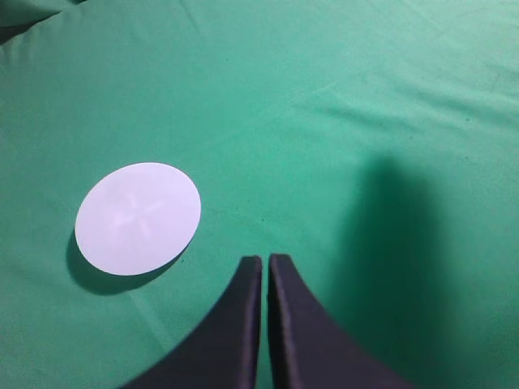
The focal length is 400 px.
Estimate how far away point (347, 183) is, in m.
0.362
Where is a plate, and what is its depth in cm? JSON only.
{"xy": [139, 217], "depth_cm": 38.2}
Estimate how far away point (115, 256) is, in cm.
36.3
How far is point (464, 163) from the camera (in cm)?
34.8
